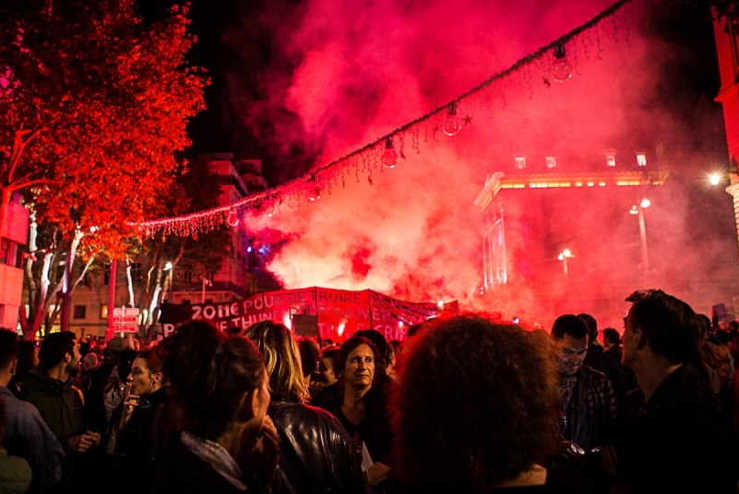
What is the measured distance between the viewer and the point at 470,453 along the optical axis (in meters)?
1.88

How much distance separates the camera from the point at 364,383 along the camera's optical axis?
511cm

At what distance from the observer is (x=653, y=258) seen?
175ft

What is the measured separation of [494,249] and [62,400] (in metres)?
73.4

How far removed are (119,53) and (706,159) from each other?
44.1 m

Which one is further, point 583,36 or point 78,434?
point 583,36

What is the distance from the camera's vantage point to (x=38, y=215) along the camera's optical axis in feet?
63.1

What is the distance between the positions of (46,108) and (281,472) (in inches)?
662

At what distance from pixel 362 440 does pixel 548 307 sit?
6028cm

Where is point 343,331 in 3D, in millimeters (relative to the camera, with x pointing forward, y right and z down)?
(13171, -565, 1833)

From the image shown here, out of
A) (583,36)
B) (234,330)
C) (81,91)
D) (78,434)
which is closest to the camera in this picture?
(78,434)

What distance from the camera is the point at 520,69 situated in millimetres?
7864

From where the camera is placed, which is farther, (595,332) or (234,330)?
(234,330)

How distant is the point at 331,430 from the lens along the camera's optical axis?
131 inches

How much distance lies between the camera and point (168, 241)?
40008 mm

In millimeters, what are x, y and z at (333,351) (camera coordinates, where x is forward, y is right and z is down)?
(8656, -516, 1493)

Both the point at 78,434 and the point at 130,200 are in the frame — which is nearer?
the point at 78,434

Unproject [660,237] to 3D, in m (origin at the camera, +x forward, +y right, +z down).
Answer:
(53.71, 25.13, -0.82)

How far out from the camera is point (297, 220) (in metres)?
42.2

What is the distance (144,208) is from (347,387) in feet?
56.3

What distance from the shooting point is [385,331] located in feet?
43.2

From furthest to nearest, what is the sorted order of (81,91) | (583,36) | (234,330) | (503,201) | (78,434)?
(503,201)
(81,91)
(234,330)
(583,36)
(78,434)

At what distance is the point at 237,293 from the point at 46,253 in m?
42.4
